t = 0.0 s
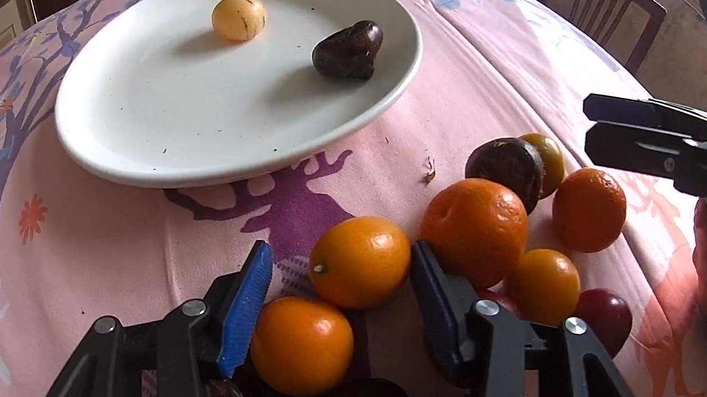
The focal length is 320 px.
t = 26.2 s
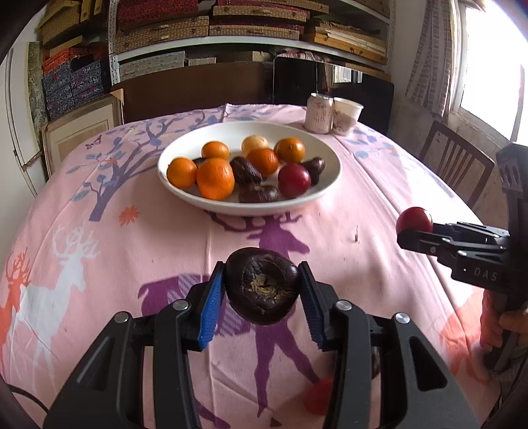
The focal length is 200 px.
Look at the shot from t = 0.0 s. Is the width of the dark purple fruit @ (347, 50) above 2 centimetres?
Yep.
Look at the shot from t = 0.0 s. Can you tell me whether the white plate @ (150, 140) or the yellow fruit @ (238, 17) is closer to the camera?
The white plate.
